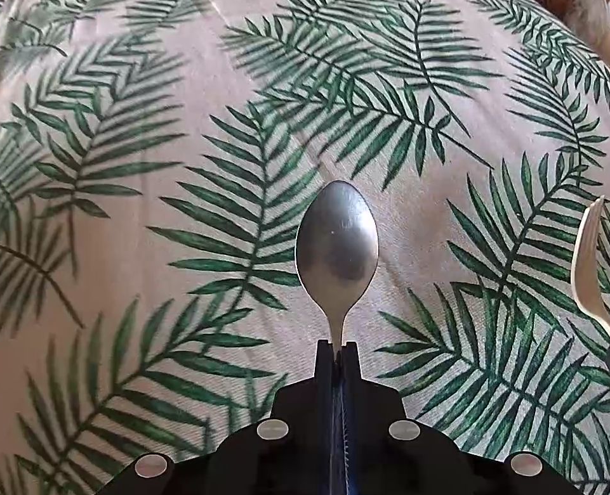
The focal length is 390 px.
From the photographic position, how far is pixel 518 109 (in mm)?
204

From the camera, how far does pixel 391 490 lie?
6.5 cm

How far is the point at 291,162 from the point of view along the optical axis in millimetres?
180

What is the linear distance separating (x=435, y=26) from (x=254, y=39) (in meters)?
0.131

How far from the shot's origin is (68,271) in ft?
0.511

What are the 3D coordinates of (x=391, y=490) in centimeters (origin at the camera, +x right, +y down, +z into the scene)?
(1.6, 4.8, 6.5)

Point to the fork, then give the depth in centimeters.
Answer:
[588,262], 12.4 centimeters

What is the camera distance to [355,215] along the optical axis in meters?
0.135

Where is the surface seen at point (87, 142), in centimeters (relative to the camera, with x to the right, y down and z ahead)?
(-12.2, -5.9, 18.9)

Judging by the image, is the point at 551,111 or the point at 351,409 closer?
the point at 351,409

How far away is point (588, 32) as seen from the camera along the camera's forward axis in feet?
3.518

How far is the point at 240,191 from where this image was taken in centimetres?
17.3

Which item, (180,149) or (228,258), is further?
(180,149)

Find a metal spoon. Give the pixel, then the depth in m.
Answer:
[336,257], 0.134 m

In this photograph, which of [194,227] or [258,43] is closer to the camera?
[194,227]

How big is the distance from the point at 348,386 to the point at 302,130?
133 millimetres

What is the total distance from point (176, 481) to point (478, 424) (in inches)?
4.48

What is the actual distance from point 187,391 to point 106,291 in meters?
0.056

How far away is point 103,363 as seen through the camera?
0.139 meters
